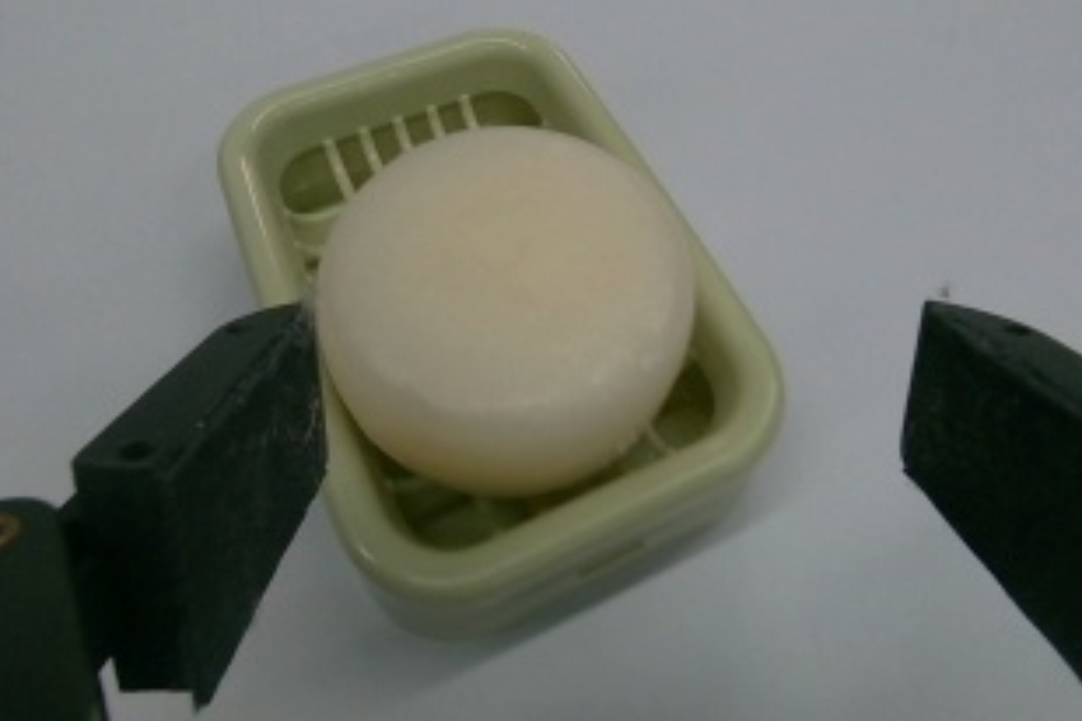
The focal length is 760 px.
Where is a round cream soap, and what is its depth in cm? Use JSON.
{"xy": [502, 278], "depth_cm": 13.3}
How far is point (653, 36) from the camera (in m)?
0.231
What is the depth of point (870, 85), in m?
0.222
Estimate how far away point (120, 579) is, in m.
0.065
